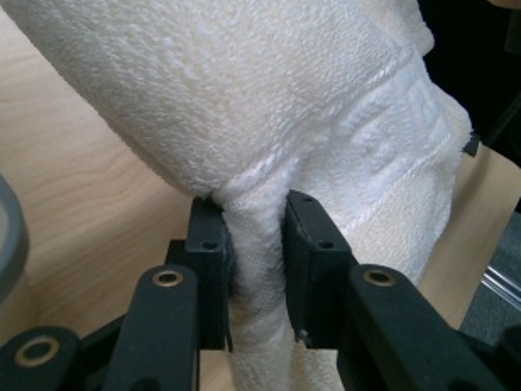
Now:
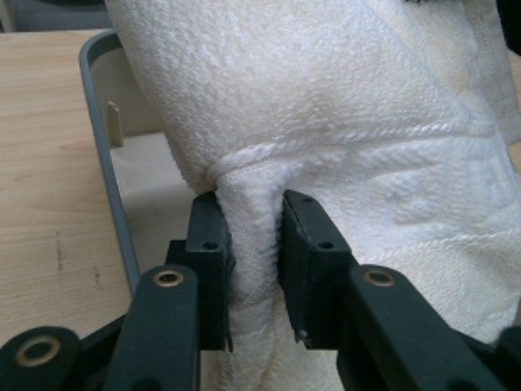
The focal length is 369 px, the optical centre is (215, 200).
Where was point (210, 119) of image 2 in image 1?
moved
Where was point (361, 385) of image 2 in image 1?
on the gripper
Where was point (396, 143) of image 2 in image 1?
moved
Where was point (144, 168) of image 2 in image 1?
out of view
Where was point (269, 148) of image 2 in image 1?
moved
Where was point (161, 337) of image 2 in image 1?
on the gripper
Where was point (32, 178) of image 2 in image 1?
out of view
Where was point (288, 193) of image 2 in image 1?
moved
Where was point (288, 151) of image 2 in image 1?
moved
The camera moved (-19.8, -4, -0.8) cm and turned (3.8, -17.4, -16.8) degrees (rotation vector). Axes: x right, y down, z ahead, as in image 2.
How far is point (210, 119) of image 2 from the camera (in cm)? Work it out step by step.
In image 1: it moved, so can't triangulate
Depth by eye: about 9.3 cm
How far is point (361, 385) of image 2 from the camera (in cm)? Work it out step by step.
In image 1: it moves with the camera, so can't triangulate
Depth by eye: about 6.8 cm
